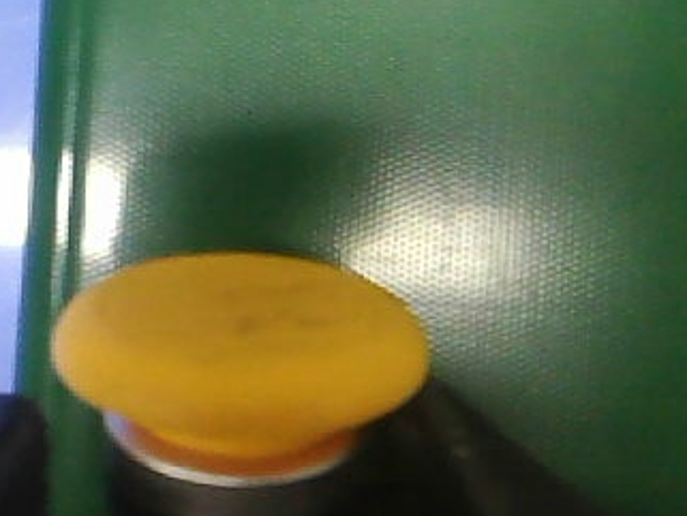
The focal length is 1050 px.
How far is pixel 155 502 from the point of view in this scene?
0.108 metres

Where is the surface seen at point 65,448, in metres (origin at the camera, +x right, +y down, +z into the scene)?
(-0.041, 0.028, 0.154)

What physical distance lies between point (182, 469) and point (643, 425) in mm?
77

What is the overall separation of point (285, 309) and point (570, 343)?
2.06 inches

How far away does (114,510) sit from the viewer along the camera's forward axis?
0.376 feet

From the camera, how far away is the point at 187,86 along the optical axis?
0.152 metres

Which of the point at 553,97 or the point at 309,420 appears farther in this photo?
the point at 553,97

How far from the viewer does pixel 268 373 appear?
10.7 cm

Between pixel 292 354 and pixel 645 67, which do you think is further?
pixel 645 67

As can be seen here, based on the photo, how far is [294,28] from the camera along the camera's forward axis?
152mm

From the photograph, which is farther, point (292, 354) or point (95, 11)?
point (95, 11)

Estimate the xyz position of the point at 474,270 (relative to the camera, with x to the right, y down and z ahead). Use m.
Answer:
(0.019, 0.002, 0.155)

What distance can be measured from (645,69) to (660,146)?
0.011 meters

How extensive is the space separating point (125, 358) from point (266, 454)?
18 mm

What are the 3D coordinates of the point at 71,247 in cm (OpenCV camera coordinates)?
(-4.1, -0.2, 15.4)

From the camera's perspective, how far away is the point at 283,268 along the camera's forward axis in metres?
0.135

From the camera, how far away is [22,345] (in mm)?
161

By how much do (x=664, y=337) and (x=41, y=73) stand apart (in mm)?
99

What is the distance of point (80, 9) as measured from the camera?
0.495 feet

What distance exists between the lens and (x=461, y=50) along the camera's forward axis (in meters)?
0.153

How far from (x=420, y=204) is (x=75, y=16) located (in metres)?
0.058
